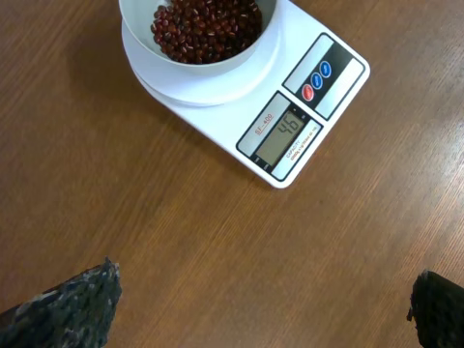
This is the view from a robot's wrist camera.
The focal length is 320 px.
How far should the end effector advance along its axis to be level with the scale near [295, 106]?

The remaining forward travel before the fingers are even with the scale near [295, 106] is 8.8 inches.

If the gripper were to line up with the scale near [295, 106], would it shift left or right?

In the photo, the scale near [295, 106] is found to the right of the gripper.

